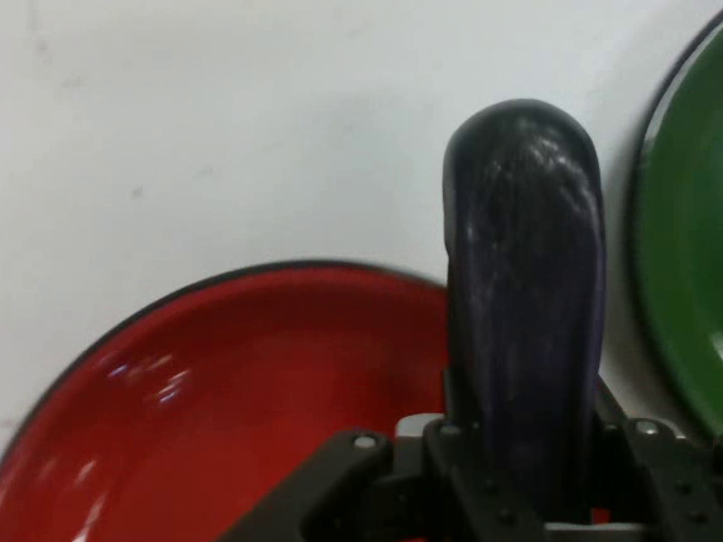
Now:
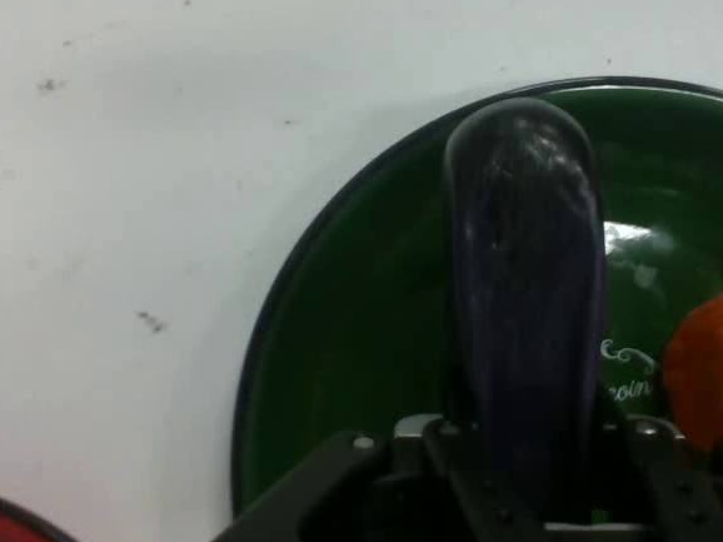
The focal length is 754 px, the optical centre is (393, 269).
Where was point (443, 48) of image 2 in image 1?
out of view
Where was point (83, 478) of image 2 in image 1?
hidden
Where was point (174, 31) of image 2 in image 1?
out of view
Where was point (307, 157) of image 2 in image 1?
[634, 6]
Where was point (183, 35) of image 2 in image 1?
out of view
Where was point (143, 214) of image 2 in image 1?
[488, 58]
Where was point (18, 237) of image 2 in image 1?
[378, 78]
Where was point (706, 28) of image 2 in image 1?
out of view
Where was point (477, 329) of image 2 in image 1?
moved
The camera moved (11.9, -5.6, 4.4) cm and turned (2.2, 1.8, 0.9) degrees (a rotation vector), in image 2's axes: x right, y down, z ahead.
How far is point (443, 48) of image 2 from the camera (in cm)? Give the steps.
Match in image 1: out of view, so can't triangulate
Estimated depth ≈ 28.1 cm
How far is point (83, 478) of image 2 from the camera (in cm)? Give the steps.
Match in image 1: hidden, so can't triangulate
Estimated depth ≈ 25.5 cm
